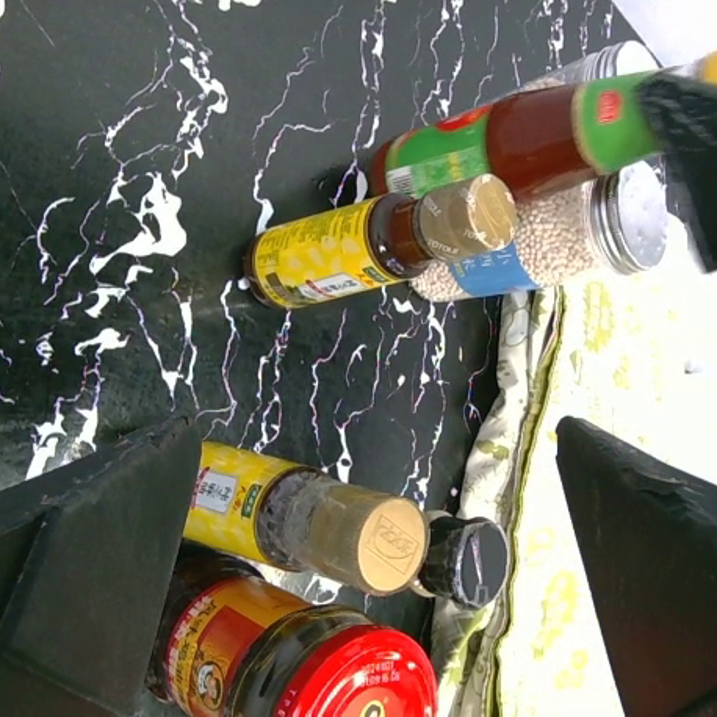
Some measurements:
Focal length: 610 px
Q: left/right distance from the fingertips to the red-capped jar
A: Left: 1.9 inches.
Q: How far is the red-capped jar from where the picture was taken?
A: 8.4 inches.
